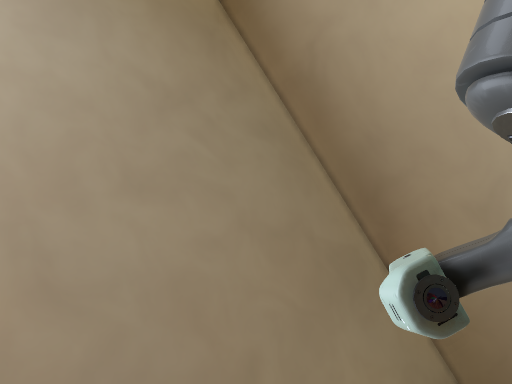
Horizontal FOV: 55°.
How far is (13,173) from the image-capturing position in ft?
6.104

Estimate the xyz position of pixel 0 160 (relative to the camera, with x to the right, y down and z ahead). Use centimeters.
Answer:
(-97.1, -12.0, 185.1)

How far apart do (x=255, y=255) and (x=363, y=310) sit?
0.772 meters

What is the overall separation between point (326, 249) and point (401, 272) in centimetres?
236.6

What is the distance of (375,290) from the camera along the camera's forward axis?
9.454 ft

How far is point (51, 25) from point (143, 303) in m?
1.345

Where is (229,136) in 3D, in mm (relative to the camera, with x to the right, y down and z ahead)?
(-145, -304, 2665)

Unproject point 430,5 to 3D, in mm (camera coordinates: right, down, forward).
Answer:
(844, -902, 2355)

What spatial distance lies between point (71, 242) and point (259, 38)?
1780 mm

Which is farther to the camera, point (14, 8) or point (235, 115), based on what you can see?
point (235, 115)

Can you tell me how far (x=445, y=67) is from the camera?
241.1 cm

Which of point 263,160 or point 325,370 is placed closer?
point 325,370

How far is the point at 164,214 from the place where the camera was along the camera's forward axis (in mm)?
2200

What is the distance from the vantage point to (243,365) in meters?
2.127

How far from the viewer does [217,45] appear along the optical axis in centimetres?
292.5

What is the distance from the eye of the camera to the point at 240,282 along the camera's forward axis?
2303 millimetres

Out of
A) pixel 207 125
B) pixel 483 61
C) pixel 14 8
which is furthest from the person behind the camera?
pixel 207 125

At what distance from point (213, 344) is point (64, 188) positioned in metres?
0.897

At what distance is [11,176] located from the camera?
6.073 feet

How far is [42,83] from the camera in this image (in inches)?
82.53

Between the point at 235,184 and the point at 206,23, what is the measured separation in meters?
1.078

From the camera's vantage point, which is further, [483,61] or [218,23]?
[218,23]

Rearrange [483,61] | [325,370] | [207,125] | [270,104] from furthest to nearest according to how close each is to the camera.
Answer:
[270,104], [207,125], [325,370], [483,61]
